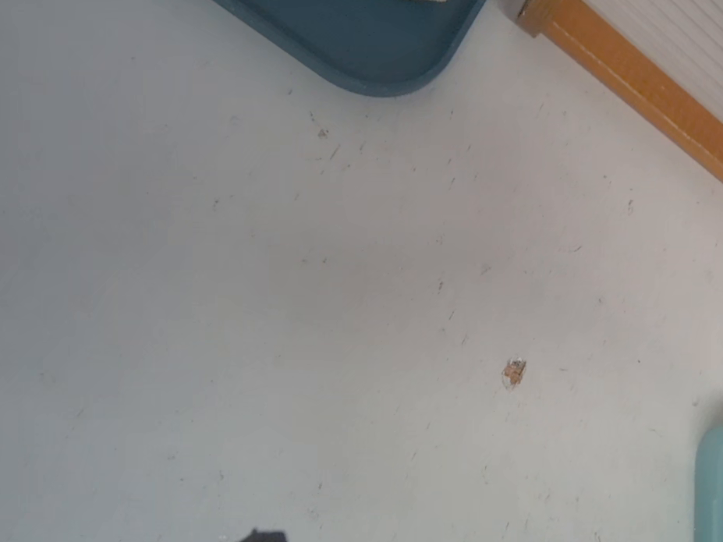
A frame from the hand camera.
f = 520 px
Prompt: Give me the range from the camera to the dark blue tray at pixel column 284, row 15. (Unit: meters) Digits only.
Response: 0.222

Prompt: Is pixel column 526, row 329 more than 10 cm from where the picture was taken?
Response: yes

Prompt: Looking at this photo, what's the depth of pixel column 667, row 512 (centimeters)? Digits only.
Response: 21.8

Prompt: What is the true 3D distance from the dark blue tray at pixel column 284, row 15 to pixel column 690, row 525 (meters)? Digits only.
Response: 0.275

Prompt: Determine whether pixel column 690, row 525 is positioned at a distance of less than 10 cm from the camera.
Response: no

